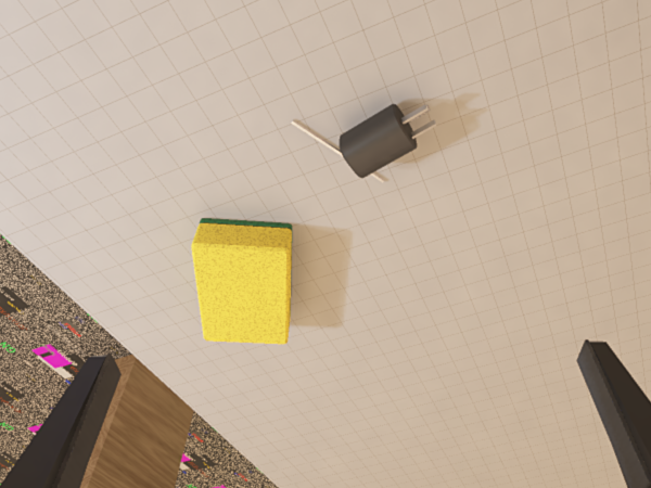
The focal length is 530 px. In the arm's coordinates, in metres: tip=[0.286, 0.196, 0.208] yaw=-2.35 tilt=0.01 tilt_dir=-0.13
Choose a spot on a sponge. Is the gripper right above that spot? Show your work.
Sponge: at (243, 280)
Where the gripper would land: (347, 9)
Offset right in the image ≈ -0.085 m
Offset up in the image ≈ -0.192 m
Image right, in the arm's axes = (cos(yaw), sin(yaw)) = (cos(-2.35), sin(-2.35)) = (-0.703, -0.711)
Image up, in the arm's axes = (-sin(yaw), cos(yaw)) = (0.711, -0.703)
Move = offset right × image right + offset up × image up = -0.085 × (-0.703, -0.711) + (-0.192) × (0.711, -0.703) = (-0.077, 0.195) m
New position = tip + move = (0.286, 0.196) + (-0.077, 0.195) = (0.209, 0.391) m
Distance to move = √((-0.077)² + 0.195²) = 0.210 m
Lined up (within 0.02 m)? 0.210 ≥ 0.02, so no
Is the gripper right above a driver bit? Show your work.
Driver bit: at (327, 144)
Where the gripper would land: (347, 9)
Offset right in the image ≈ -0.016 m
Offset up in the image ≈ -0.090 m
Image right, in the arm's axes = (cos(yaw), sin(yaw)) = (cos(-2.35), sin(-2.35)) = (-0.703, -0.711)
Image up, in the arm's axes = (-sin(yaw), cos(yaw)) = (0.711, -0.703)
Move = offset right × image right + offset up × image up = -0.016 × (-0.703, -0.711) + (-0.090) × (0.711, -0.703) = (-0.053, 0.075) m
New position = tip + move = (0.286, 0.196) + (-0.053, 0.075) = (0.233, 0.271) m
Distance to move = √((-0.053)² + 0.075²) = 0.092 m
Lined up (within 0.02 m)? 0.092 ≥ 0.02, so no
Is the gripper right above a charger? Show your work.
Charger: at (381, 139)
Where the gripper would land: (347, 9)
Offset right in the image ≈ 0.020 m
Offset up in the image ≈ -0.072 m
Image right, in the arm's axes = (cos(yaw), sin(yaw)) = (cos(-2.35), sin(-2.35)) = (-0.703, -0.711)
Image up, in the arm's axes = (-sin(yaw), cos(yaw)) = (0.711, -0.703)
Move = offset right × image right + offset up × image up = 0.020 × (-0.703, -0.711) + (-0.072) × (0.711, -0.703) = (-0.065, 0.036) m
New position = tip + move = (0.286, 0.196) + (-0.065, 0.036) = (0.221, 0.232) m
Distance to move = √((-0.065)² + 0.036²) = 0.074 m
Lined up (within 0.02 m)? 0.074 ≥ 0.02, so no
